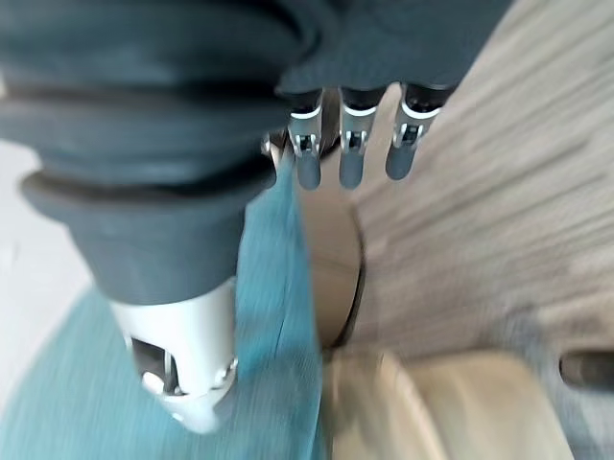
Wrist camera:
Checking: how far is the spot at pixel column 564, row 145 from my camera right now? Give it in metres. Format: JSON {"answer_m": 0.575}
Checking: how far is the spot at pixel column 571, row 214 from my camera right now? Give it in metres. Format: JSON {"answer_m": 0.543}
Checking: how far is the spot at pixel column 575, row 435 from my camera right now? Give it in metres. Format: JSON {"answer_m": 0.468}
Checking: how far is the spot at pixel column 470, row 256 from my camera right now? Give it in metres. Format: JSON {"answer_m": 0.641}
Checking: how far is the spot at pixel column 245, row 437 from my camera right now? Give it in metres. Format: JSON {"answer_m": 0.142}
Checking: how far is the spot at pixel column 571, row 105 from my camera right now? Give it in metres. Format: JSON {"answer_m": 0.582}
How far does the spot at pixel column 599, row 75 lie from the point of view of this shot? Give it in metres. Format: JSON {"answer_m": 0.560}
